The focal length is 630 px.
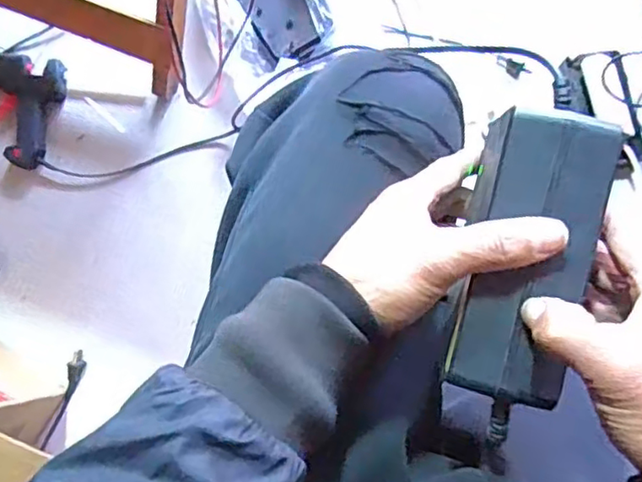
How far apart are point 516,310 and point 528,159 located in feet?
0.263

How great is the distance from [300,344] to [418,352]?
0.116 metres

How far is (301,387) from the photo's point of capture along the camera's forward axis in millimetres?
320

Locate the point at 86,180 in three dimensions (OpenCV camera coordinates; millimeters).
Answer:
(-335, -86, 874)

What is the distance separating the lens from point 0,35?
2.922ft

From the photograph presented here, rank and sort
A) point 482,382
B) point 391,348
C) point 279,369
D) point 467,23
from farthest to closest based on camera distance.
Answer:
point 467,23, point 391,348, point 482,382, point 279,369

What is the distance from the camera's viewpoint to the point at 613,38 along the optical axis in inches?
36.29

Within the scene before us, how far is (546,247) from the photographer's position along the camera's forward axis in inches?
12.78

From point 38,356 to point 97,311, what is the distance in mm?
91

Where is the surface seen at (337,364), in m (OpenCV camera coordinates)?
(0.008, 0.064, 0.333)

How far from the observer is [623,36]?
0.921 metres

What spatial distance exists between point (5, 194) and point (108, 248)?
167mm

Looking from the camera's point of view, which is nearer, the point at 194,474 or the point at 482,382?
the point at 194,474

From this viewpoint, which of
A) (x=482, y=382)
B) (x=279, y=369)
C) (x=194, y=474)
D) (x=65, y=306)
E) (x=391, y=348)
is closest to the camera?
(x=194, y=474)

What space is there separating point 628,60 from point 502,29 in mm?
179

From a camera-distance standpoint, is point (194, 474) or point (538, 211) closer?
point (194, 474)

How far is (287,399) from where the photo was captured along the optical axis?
1.038 ft

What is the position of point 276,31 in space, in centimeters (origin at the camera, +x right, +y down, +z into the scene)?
(-6.4, -30.1, 88.4)

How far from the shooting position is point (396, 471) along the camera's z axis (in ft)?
1.298

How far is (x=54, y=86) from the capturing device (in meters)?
0.871

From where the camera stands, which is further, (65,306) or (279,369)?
(65,306)

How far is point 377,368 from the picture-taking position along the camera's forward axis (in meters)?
0.410

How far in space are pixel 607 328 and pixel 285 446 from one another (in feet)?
0.532
